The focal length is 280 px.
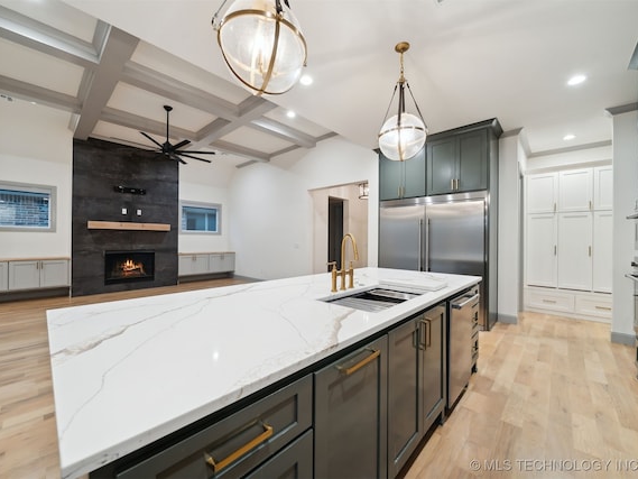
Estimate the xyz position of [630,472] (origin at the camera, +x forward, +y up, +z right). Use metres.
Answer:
(1.56, -1.29, 1.72)

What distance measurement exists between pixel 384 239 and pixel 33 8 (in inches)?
190

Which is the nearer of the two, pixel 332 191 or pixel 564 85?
pixel 564 85

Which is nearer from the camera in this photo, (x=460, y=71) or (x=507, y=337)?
(x=460, y=71)

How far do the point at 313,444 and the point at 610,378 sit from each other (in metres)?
3.16

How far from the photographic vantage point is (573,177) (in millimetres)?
4447

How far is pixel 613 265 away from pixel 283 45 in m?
4.44

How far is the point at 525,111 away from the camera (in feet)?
11.5

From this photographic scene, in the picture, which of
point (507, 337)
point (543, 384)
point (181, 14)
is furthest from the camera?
point (507, 337)

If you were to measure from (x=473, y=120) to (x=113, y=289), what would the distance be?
765 centimetres

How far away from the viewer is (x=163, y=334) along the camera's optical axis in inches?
40.4

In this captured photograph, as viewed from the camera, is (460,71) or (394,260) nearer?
(460,71)

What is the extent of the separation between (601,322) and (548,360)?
215cm

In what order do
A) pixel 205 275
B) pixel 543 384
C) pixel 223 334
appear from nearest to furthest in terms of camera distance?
pixel 223 334, pixel 543 384, pixel 205 275

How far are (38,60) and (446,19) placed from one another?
4.52 meters

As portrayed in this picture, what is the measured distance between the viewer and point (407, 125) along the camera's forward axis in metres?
2.34

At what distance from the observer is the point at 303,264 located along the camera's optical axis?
641 cm

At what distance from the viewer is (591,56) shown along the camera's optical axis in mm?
2478

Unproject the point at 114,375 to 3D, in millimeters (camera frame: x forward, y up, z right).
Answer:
(723, -355, -535)

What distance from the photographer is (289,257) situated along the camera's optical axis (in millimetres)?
6704

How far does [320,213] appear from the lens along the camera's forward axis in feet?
21.8

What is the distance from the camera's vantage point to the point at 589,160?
4505 mm

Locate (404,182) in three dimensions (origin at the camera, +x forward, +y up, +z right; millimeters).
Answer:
(4547, 931, 1384)
